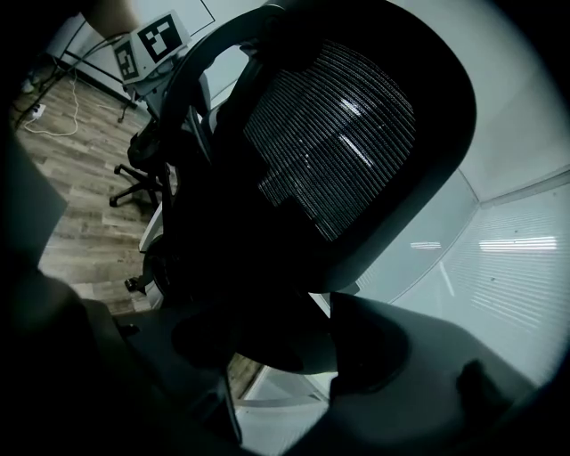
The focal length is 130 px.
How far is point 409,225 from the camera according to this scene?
2.447 ft

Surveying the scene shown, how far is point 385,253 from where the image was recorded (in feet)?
2.547

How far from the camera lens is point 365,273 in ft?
2.612
